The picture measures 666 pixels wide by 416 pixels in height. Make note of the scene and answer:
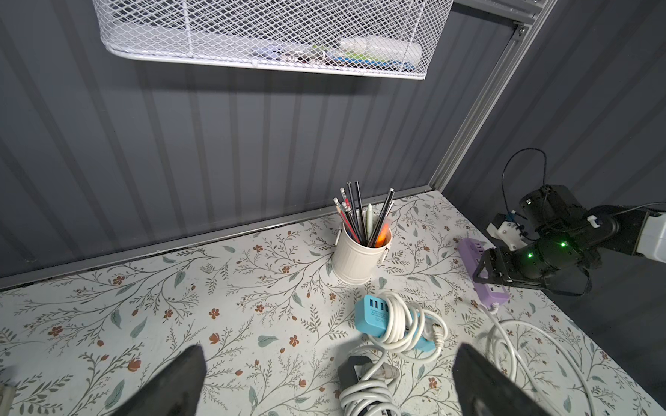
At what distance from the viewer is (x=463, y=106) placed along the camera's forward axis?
2.258 feet

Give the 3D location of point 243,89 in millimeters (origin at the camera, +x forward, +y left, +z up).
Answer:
(404, 143, 176)

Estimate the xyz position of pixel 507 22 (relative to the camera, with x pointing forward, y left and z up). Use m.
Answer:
(0.574, -0.383, 0.382)

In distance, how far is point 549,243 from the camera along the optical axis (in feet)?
1.41

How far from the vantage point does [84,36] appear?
288 mm

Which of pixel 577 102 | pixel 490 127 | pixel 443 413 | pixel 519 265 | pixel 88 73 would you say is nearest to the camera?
pixel 88 73

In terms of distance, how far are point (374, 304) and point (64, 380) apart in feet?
1.46

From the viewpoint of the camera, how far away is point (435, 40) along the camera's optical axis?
374 millimetres

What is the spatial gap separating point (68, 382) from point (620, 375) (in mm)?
951

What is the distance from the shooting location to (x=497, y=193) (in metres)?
0.72

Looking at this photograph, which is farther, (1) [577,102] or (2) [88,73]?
(1) [577,102]

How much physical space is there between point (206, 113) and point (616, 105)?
757 millimetres

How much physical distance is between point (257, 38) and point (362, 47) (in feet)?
0.53

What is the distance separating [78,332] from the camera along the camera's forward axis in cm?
35.9

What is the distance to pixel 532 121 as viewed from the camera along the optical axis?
62.2cm

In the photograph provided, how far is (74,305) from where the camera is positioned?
38.2 centimetres

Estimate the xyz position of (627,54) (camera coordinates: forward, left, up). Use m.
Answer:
(0.484, -0.542, 0.265)

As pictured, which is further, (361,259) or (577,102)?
(577,102)

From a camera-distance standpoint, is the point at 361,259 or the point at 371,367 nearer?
the point at 371,367

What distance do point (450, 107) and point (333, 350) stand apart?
2.008 feet

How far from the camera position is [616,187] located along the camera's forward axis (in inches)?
20.42

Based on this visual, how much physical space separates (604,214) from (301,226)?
0.52 meters

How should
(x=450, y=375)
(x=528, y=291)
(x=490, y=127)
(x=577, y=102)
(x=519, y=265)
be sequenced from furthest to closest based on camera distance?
1. (x=490, y=127)
2. (x=528, y=291)
3. (x=577, y=102)
4. (x=519, y=265)
5. (x=450, y=375)
